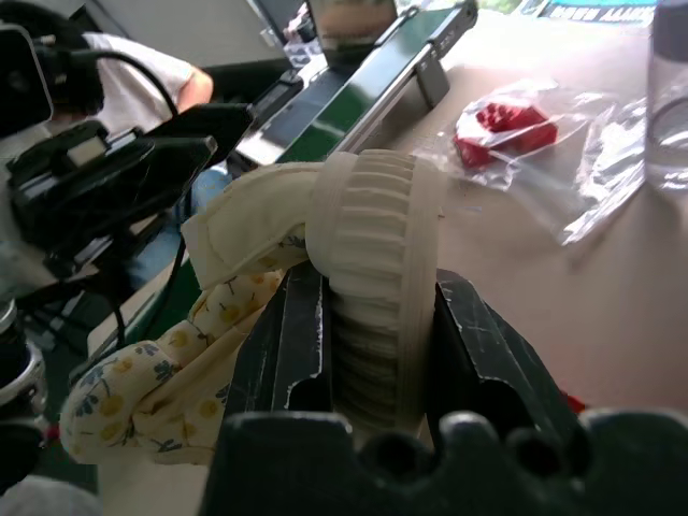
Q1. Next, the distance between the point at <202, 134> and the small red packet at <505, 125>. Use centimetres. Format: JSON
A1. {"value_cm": 28}

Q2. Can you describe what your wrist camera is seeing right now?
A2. Black gripper jaws are holding a ribbed, cream-coloured object, with a piece of floral fabric hanging beside it. Behind them is a pale tabletop with a clear plastic bag that has something red in it. Other equipment and part of a person are visible on the left.

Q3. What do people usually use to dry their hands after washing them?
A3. A towel

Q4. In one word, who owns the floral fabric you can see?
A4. Unknown; the photo can't show who owns it.

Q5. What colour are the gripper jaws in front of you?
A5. Black

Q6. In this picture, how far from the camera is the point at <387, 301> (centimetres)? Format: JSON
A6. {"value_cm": 7}

